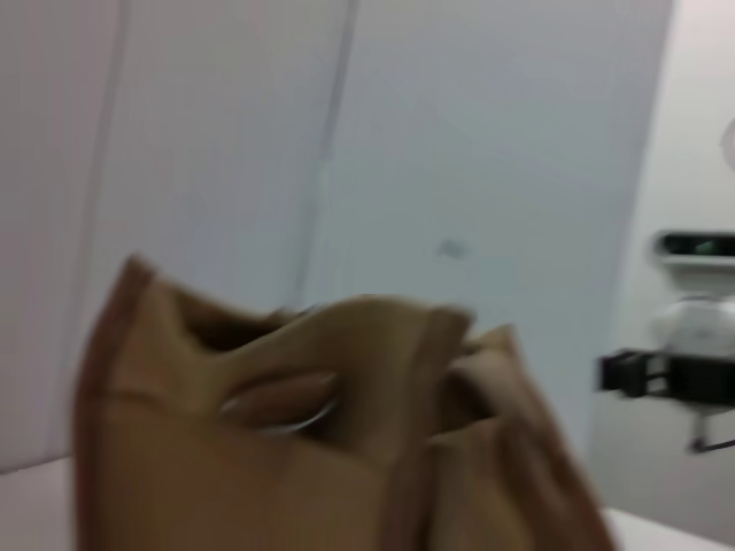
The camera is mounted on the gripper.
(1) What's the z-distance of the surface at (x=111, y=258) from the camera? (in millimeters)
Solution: Estimated at 667 mm.
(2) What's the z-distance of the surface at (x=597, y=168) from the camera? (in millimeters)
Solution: Estimated at 881 mm.
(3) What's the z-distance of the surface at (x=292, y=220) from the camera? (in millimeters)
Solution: Estimated at 970 mm.
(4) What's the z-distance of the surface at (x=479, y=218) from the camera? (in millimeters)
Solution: Estimated at 911 mm.
